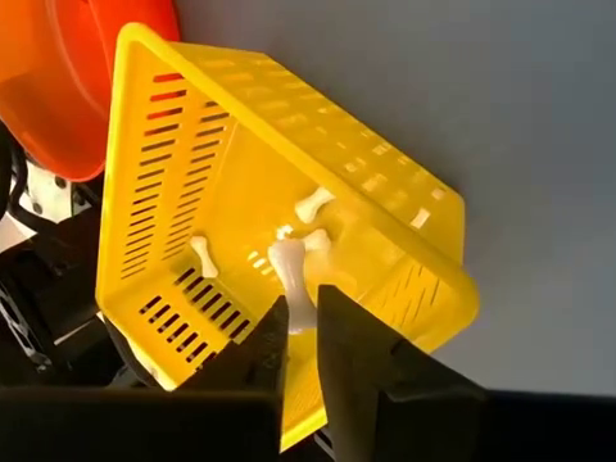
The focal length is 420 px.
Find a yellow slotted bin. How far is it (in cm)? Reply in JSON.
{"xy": [270, 207], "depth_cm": 18.3}
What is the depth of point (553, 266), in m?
0.124
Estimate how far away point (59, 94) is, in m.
0.229
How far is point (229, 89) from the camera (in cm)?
10.3
